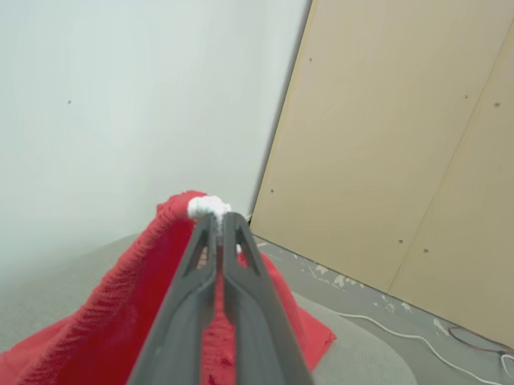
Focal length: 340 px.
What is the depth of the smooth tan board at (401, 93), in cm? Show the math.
Real size ≈ 54.8 cm
Edges: (300, 51), (467, 121)
Apparent size = √((467 - 300)² + (121 - 51)²) = 181 px
Distance = focal length · real size / apparent size = 340 · 54.8 / 181 = 102.9 cm
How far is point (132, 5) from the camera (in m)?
0.575
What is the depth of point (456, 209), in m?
1.024
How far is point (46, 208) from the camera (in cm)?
57.4
